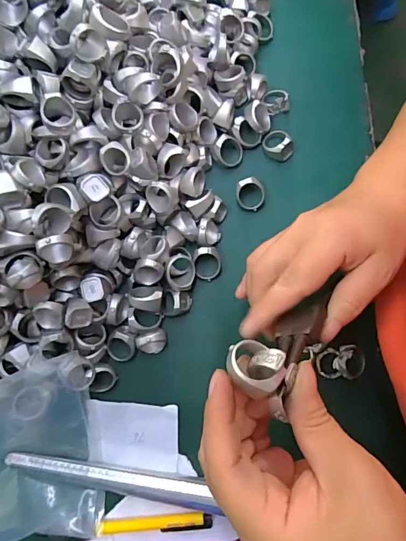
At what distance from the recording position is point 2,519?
323 mm

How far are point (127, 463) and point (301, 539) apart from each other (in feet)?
0.643

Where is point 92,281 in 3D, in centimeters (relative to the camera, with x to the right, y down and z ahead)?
(-8.5, 0.7, 32.9)

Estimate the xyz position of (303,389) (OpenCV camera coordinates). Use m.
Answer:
(0.050, 0.057, 0.197)

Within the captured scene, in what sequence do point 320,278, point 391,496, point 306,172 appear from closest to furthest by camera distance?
point 391,496, point 320,278, point 306,172

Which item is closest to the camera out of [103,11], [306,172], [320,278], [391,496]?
[391,496]

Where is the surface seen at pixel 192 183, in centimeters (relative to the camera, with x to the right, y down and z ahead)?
(-0.6, -7.5, 34.6)

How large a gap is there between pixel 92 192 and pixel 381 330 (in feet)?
0.786

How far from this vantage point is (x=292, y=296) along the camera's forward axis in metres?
0.239

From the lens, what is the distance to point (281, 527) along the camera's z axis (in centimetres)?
16.9

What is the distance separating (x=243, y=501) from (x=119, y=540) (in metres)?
0.201

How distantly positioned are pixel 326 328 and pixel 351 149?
19.9 cm

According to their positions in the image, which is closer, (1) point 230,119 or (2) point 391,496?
(2) point 391,496

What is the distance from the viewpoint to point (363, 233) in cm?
23.5

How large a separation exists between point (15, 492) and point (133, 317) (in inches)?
6.15

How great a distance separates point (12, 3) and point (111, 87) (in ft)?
0.291

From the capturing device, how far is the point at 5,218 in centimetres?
28.4

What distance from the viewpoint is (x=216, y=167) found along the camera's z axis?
370 mm

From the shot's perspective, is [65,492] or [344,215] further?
[65,492]

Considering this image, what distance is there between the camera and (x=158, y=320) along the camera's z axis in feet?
1.129

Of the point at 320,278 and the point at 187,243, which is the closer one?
the point at 320,278

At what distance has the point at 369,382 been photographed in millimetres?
320

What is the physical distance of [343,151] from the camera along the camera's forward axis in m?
0.365
